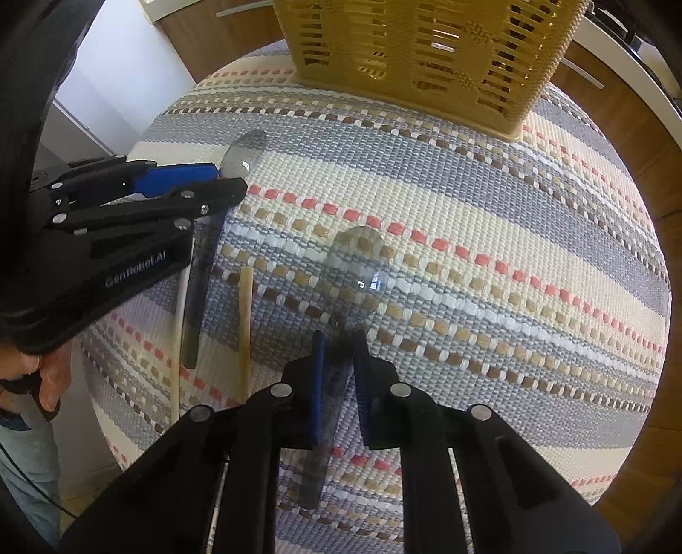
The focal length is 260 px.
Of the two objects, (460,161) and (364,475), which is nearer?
(364,475)

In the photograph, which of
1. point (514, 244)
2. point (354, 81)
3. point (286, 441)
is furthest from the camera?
point (354, 81)

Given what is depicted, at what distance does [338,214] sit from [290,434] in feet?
0.37

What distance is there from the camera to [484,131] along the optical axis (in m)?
0.14

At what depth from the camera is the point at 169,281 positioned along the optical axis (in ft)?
0.49

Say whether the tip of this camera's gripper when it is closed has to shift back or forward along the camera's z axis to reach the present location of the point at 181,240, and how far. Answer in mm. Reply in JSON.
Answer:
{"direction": "back", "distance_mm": 48}

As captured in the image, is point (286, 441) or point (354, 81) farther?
point (354, 81)

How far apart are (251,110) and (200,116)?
0.06m

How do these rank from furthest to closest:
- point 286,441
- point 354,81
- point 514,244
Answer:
point 354,81, point 514,244, point 286,441

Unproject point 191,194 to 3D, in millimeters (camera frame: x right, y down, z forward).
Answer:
(-73, -41, 109)

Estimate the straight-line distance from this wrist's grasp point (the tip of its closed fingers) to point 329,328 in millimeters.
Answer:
13

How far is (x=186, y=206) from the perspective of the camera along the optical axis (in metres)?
0.10

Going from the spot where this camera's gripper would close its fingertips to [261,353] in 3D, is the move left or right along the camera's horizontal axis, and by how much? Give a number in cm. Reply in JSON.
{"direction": "left", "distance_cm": 4.4}

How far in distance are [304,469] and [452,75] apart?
24.7 centimetres

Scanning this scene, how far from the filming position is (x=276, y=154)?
158 mm

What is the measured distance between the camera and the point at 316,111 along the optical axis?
162 mm

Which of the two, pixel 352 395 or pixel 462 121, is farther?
pixel 462 121

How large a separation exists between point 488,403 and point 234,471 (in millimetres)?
129

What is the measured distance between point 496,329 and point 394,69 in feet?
0.56

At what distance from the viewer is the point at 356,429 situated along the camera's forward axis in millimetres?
120

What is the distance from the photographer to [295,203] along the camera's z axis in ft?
0.49

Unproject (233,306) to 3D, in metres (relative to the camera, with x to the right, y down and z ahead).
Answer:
(-0.061, 0.017, 0.141)

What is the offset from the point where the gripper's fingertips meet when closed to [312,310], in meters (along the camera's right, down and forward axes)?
(-0.016, -0.019, 0.006)

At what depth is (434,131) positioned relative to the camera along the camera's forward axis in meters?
0.15

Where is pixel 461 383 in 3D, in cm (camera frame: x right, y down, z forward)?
(6.3, 5.6, 11.9)

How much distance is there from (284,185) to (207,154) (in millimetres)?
80

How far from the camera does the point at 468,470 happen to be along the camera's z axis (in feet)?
0.16
